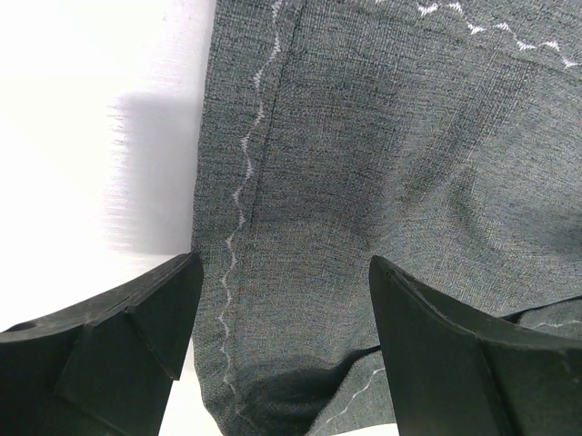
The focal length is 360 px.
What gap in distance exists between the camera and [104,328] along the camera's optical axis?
0.076m

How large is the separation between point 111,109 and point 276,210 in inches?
2.75

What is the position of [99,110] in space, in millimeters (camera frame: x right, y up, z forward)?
(-63, 36, 114)

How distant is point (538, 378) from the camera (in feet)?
0.159

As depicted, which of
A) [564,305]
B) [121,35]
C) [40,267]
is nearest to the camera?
[121,35]

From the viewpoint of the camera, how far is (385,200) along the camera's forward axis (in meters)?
0.155

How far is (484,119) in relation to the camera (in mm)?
140

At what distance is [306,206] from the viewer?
0.150m

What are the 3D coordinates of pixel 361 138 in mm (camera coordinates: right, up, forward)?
(25, 32, 135)

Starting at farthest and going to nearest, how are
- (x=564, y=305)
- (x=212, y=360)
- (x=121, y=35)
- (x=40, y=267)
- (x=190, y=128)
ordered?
1. (x=564, y=305)
2. (x=212, y=360)
3. (x=40, y=267)
4. (x=190, y=128)
5. (x=121, y=35)

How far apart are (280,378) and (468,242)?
13.9 centimetres

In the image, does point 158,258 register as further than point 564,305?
No

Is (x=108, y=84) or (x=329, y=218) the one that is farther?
(x=329, y=218)

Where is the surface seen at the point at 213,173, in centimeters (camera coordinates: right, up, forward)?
(-3.0, 1.8, 13.3)

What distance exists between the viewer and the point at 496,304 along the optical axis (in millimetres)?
202

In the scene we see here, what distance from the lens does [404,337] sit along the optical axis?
98 mm

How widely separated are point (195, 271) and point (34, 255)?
66 mm

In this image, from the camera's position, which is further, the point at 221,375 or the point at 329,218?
the point at 221,375

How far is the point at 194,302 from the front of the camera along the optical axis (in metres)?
0.139

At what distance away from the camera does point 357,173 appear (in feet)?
0.472

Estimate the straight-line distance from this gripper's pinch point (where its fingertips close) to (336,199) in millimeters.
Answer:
34

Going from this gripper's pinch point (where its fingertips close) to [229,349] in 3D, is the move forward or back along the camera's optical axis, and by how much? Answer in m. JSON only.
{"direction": "forward", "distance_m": 0.045}

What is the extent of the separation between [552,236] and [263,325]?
159 mm

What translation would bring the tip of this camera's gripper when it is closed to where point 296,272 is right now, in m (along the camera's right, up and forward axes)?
(0.006, -0.008, 0.022)

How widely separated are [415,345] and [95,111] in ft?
0.388

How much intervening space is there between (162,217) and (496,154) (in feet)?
0.466

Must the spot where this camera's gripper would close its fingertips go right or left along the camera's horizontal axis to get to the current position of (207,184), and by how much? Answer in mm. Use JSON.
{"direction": "left", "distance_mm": 28}
